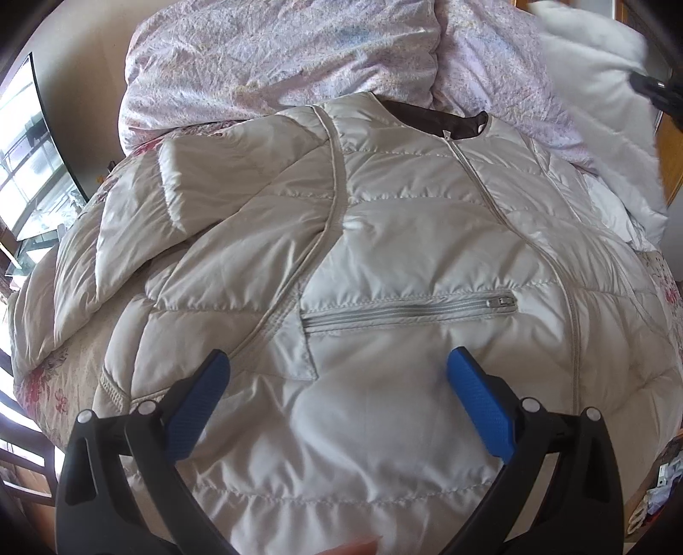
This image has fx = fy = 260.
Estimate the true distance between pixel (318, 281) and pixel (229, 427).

about 0.091 meters

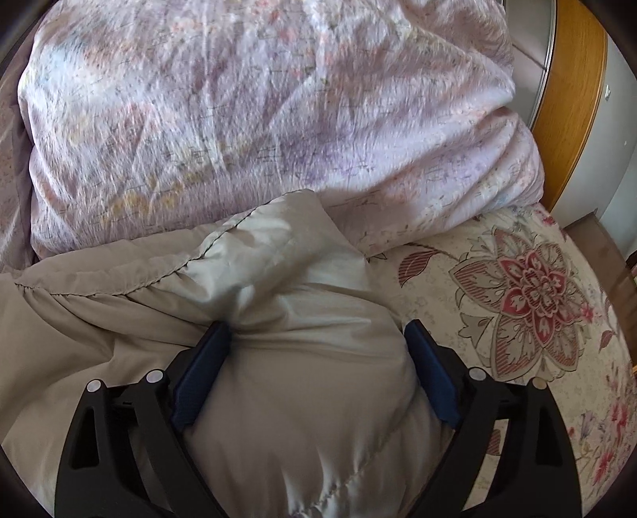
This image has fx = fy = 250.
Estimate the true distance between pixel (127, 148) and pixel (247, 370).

about 0.129 meters

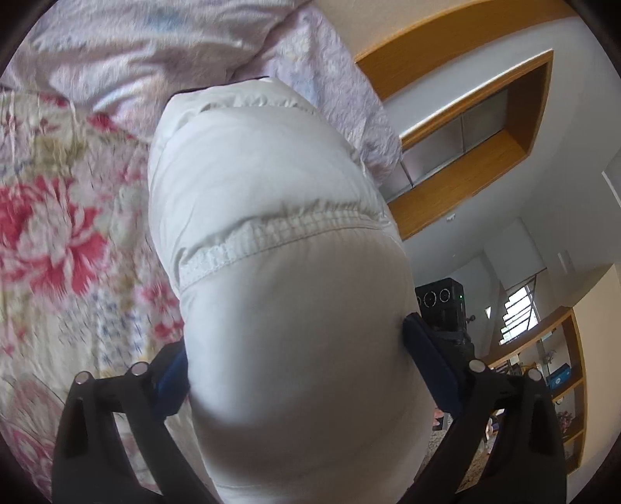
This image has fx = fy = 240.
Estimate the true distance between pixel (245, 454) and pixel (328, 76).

about 0.485 meters

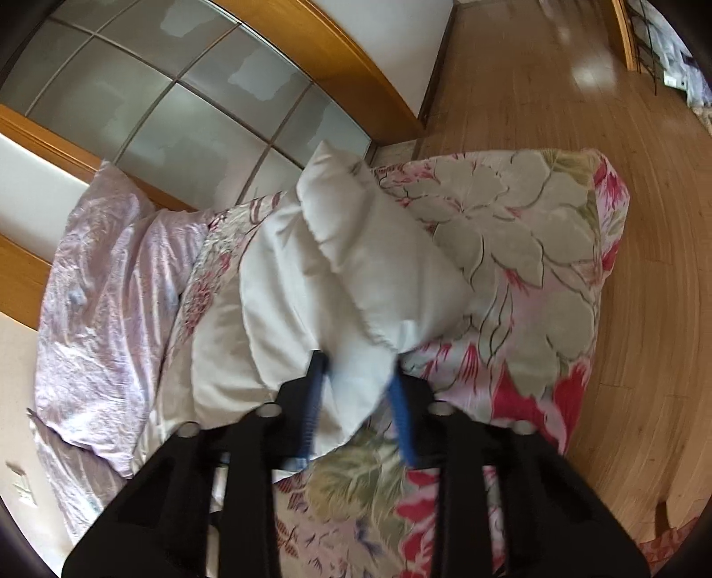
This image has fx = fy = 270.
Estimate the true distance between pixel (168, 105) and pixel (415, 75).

about 1.328 meters

